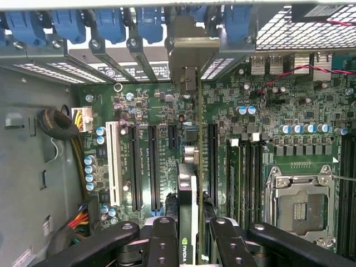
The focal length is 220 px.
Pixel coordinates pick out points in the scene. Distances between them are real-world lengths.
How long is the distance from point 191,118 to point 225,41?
0.385ft

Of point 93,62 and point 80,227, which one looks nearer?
point 93,62

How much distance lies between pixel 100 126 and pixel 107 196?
0.075 metres

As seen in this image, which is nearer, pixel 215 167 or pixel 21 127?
pixel 21 127

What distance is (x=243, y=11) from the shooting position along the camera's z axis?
9.9 cm

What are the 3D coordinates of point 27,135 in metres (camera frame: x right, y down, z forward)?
(-0.108, -0.001, 0.156)

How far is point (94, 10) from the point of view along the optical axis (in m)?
0.099

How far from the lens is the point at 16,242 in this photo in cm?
14.3

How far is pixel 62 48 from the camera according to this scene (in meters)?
0.116

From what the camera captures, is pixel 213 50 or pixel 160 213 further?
pixel 160 213

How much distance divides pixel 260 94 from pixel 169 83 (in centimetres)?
9.0

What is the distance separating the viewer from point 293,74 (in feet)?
0.668

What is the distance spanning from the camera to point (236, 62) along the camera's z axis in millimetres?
143

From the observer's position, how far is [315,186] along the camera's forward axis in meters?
0.231

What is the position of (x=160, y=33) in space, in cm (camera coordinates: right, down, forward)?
(-0.8, -5.1, 10.8)

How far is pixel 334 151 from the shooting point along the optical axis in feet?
0.763

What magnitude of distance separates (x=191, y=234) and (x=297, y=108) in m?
0.177
